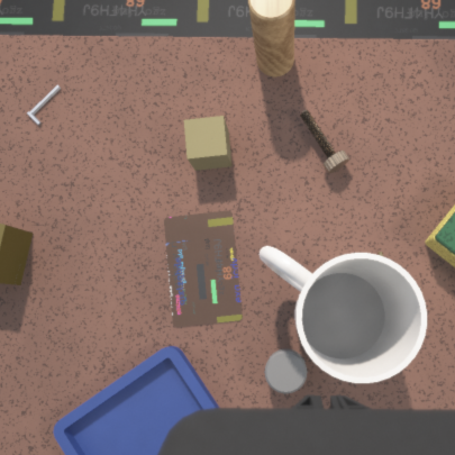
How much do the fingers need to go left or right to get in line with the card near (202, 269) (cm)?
left 7.3
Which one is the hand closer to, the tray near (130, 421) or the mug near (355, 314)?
mug
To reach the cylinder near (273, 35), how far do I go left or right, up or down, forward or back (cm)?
left 1.8 / up 18.1 / forward 18.2
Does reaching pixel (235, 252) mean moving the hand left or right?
left
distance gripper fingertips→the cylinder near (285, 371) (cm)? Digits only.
17.2
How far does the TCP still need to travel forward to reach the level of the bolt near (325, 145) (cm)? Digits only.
21.2
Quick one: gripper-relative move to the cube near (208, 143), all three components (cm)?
left 6.6 / up 11.2 / forward 19.8
